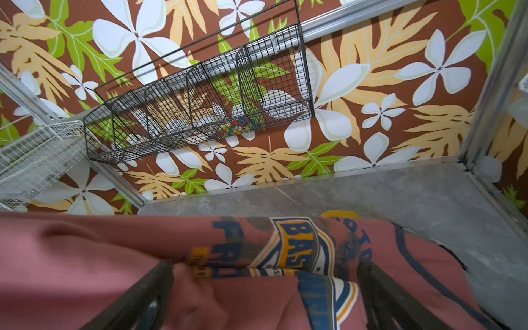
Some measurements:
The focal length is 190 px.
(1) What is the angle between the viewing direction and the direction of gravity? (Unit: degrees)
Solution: Roughly 53°
